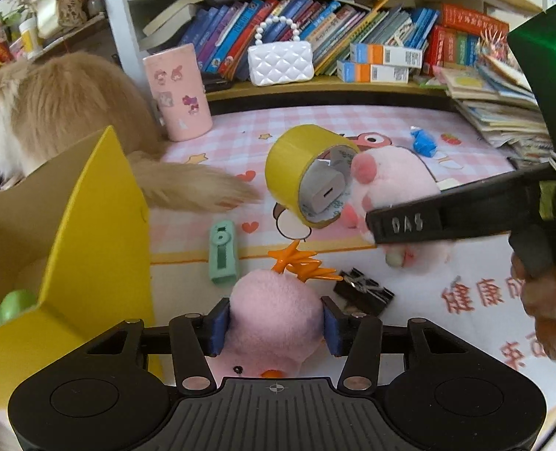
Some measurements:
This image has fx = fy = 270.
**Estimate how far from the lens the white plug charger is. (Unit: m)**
I can't spot any white plug charger.

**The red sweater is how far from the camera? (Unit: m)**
I can't tell, because I don't see any red sweater.

**Point to the orange crest, then give the depth in m.**
(285,257), 0.154 m

**What's the distance to pixel (54,158) from the camera position? (Unit: m)**
0.209 m

**Locate a yellow tape roll with one point.**
(295,160)

**Point to the open yellow box.**
(92,222)

